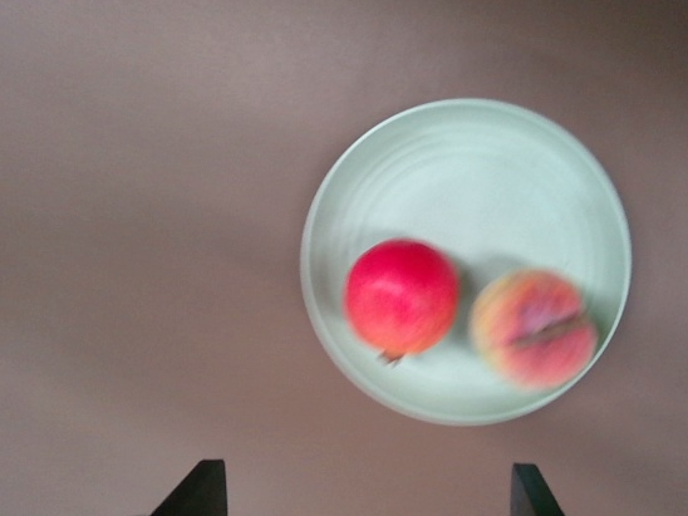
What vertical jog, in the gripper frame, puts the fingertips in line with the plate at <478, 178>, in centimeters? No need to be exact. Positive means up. +12
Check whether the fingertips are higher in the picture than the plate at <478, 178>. no
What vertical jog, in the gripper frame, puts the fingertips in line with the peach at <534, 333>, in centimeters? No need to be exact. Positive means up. +2
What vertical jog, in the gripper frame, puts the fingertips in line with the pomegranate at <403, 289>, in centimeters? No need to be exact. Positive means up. +5
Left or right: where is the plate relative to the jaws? right
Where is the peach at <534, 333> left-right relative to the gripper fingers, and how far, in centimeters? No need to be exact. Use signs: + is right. +9
